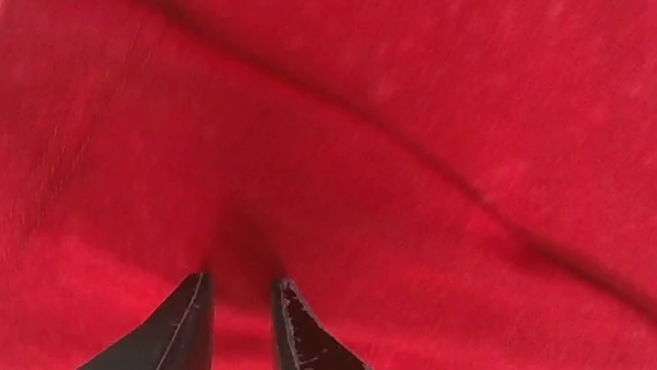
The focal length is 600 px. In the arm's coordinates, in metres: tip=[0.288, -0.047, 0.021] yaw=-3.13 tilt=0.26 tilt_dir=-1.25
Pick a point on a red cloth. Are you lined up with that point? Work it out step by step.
Red cloth: pixel (409, 66)
Going straight down, the gripper lands at: (246, 252)
Gap right in the image: about 0.037 m
Gap up in the image: about 0.054 m
Image right, in the arm's axes = (cos(yaw), sin(yaw)) = (cos(-3.13), sin(-3.13)) = (-1.000, -0.012)
Image up, in the arm's axes = (-sin(yaw), cos(yaw)) = (0.012, -1.000)
Move = gap right * image right + gap up * image up = 0.037 * (-1.000, -0.012) + 0.054 * (0.012, -1.000) = (-0.036, -0.054) m
Goal = tip + move = (0.288, -0.047) + (-0.036, -0.054) = (0.252, -0.101) m
Distance to move = sqrt((-0.036)^2 + (-0.054)^2) = 0.065 m
Lined up (within 0.02 m)? 0.065 >= 0.02, so no
